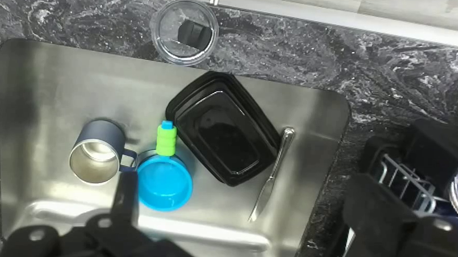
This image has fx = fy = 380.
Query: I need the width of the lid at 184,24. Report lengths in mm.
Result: Maybe 87mm.
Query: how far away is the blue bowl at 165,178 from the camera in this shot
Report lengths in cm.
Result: It's about 77.3cm away.
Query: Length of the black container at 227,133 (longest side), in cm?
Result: My estimate is 21.4cm.
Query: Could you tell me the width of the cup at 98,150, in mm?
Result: 110mm, roughly.
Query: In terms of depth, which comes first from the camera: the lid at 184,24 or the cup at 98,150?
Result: The lid is in front.
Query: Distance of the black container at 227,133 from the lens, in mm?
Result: Close to 694mm.
